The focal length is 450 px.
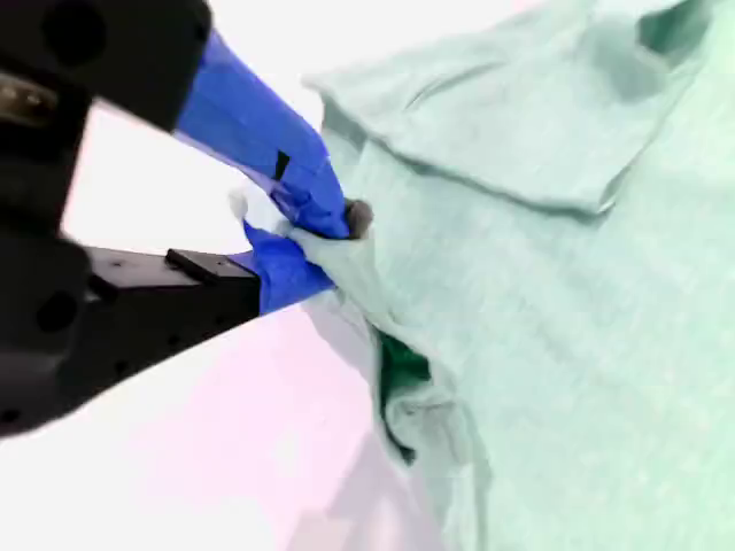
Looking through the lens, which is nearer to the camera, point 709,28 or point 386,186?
point 709,28

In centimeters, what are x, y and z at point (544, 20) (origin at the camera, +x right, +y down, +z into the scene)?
(5.9, -9.0, 15.3)

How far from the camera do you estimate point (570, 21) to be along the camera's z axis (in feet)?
0.489

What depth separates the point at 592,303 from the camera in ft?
0.425

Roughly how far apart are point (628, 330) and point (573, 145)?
59 millimetres

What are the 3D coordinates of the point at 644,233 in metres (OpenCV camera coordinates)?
(0.078, -0.014, 0.127)

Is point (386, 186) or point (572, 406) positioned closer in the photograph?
point (572, 406)

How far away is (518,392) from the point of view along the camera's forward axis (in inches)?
5.20

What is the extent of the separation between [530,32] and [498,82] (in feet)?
0.063

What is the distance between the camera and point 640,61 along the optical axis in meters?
0.129

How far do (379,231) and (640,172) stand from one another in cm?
8.6

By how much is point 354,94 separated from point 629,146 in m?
0.106

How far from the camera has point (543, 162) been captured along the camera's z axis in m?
0.144

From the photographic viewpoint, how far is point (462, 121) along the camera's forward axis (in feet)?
0.536

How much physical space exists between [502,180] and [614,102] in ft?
0.131

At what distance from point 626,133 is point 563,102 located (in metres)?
0.024

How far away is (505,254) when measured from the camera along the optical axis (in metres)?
0.145

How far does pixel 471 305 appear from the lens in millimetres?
146

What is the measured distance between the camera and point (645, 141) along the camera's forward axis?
12.9 centimetres

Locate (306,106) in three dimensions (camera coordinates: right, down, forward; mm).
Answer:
(-29, -79, 203)
